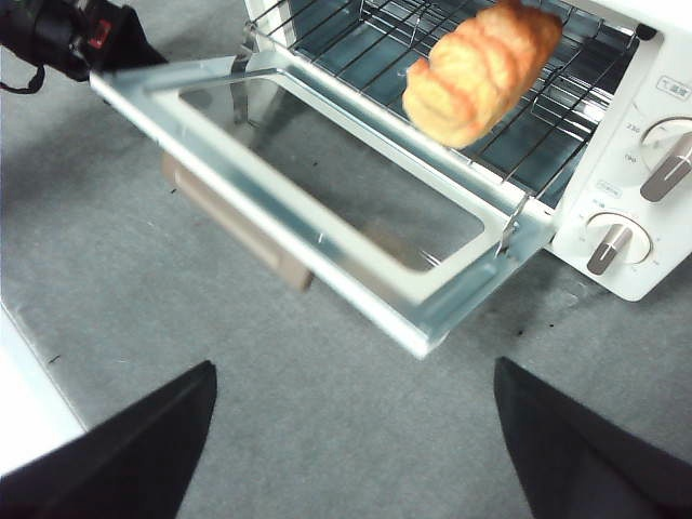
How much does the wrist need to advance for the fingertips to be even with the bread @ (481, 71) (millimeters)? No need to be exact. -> 206
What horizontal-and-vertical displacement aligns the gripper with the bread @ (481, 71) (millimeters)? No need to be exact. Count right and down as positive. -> (75, -70)
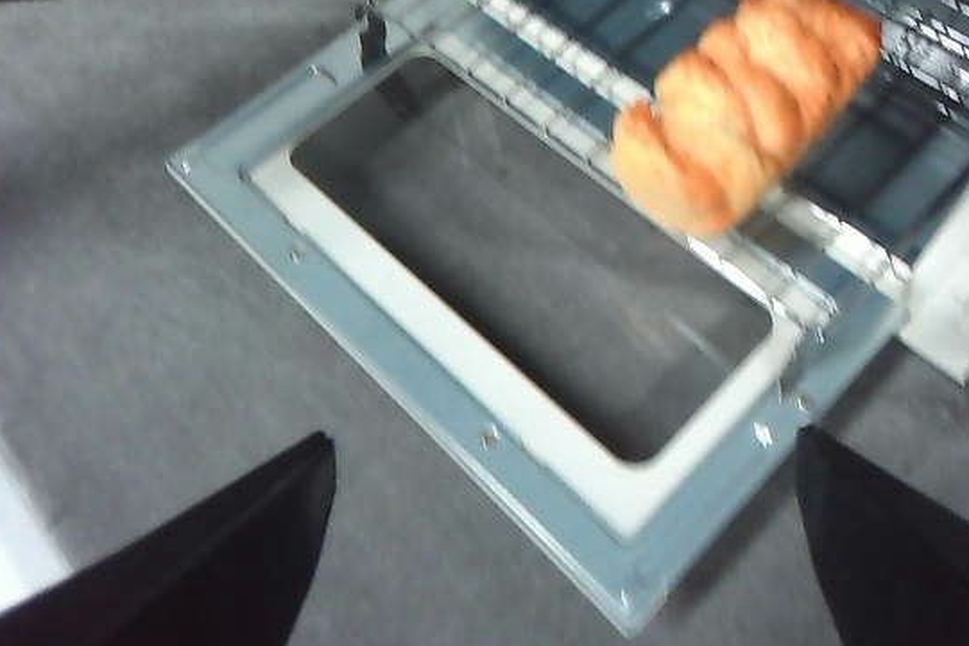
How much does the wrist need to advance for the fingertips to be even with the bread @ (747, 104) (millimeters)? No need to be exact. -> 177
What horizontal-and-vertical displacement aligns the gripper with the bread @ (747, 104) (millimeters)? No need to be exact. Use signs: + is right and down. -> (63, -22)
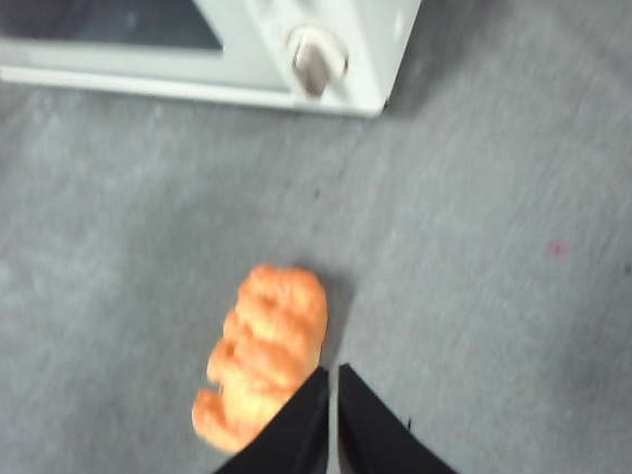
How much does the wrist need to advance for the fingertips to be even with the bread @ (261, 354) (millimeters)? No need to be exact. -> 137
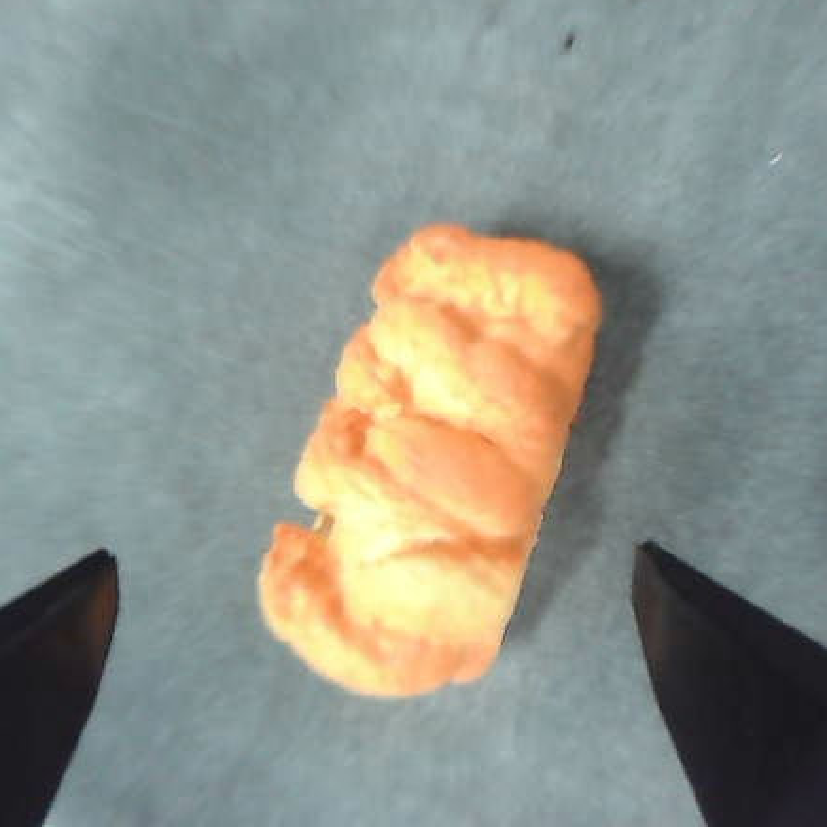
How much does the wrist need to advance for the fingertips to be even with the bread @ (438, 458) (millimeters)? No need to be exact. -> 63
